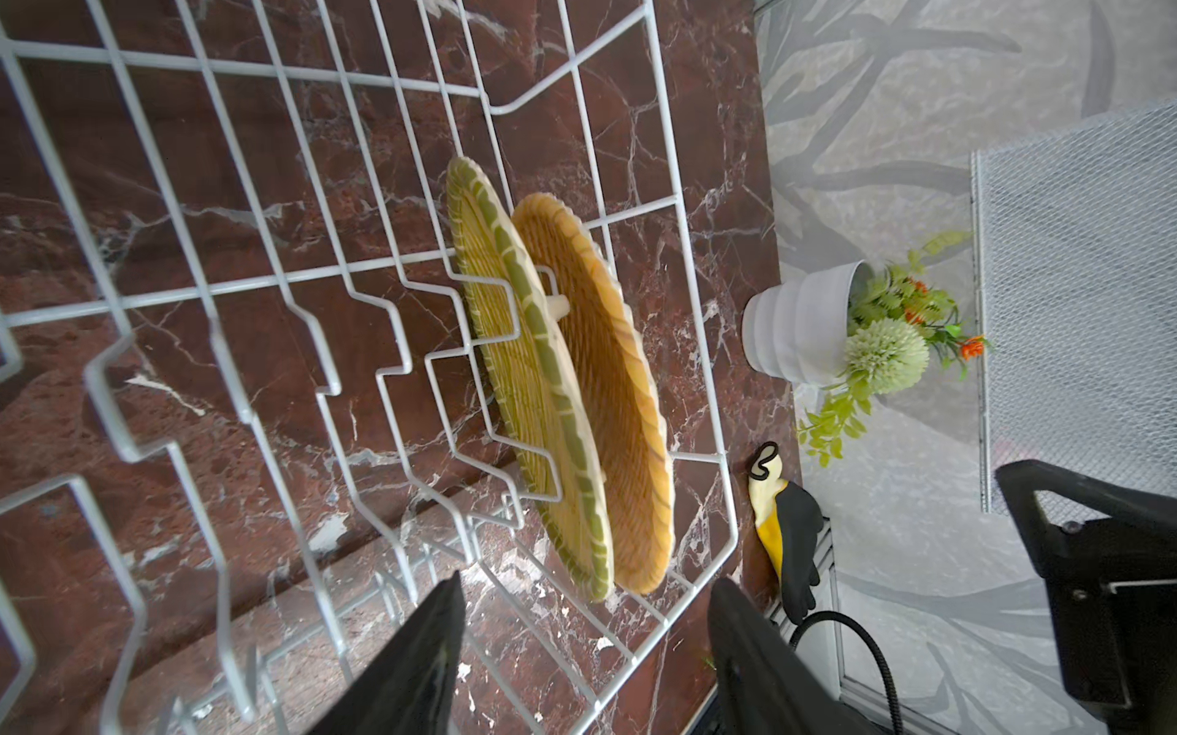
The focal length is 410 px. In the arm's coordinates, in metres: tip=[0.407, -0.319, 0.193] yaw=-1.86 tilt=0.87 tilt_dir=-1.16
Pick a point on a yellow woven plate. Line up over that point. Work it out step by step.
Yellow woven plate: pixel (615, 378)
Going straight down, the gripper lands at: (370, 477)
Offset right in the image ≈ 0.035 m
Offset up in the image ≈ 0.048 m
Image right, in the arm's axes = (cos(yaw), sin(yaw)) = (cos(-1.86), sin(-1.86)) = (-0.285, -0.958)
Image up, in the arm's axes = (-sin(yaw), cos(yaw)) = (0.958, -0.285)
Move = offset right × image right + offset up × image up = 0.035 × (-0.285, -0.958) + 0.048 × (0.958, -0.285) = (0.036, -0.047) m
Target = tip + move = (0.407, -0.319) + (0.036, -0.047) = (0.443, -0.366) m
Distance to move = √(0.036² + (-0.047)²) = 0.059 m
Lined up to begin with (within 0.02 m)? 0.059 ≥ 0.02, so no
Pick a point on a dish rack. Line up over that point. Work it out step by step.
Dish rack: pixel (414, 568)
Going straight down, the gripper lands at: (370, 477)
Offset right in the image ≈ 0.024 m
Offset up in the image ≈ -0.052 m
Image right, in the arm's axes = (cos(yaw), sin(yaw)) = (cos(-1.86), sin(-1.86)) = (-0.285, -0.958)
Image up, in the arm's axes = (-sin(yaw), cos(yaw)) = (0.958, -0.285)
Move = offset right × image right + offset up × image up = 0.024 × (-0.285, -0.958) + (-0.052) × (0.958, -0.285) = (-0.057, -0.008) m
Target = tip + move = (0.407, -0.319) + (-0.057, -0.008) = (0.350, -0.327) m
Distance to move = √((-0.057)² + (-0.008)²) = 0.058 m
Lined up to begin with (within 0.02 m)? 0.058 ≥ 0.02, so no
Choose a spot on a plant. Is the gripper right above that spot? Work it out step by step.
Plant: pixel (901, 315)
Going straight down, the gripper lands at: (370, 477)
Offset right in the image ≈ 0.419 m
Offset up in the image ≈ 0.106 m
Image right, in the arm's axes = (cos(yaw), sin(yaw)) = (cos(-1.86), sin(-1.86)) = (-0.285, -0.958)
Image up, in the arm's axes = (-sin(yaw), cos(yaw)) = (0.958, -0.285)
Move = offset right × image right + offset up × image up = 0.419 × (-0.285, -0.958) + 0.106 × (0.958, -0.285) = (-0.018, -0.432) m
Target = tip + move = (0.407, -0.319) + (-0.018, -0.432) = (0.389, -0.751) m
Distance to move = √((-0.018)² + (-0.432)²) = 0.432 m
Lined up (within 0.02 m)? 0.432 ≥ 0.02, so no
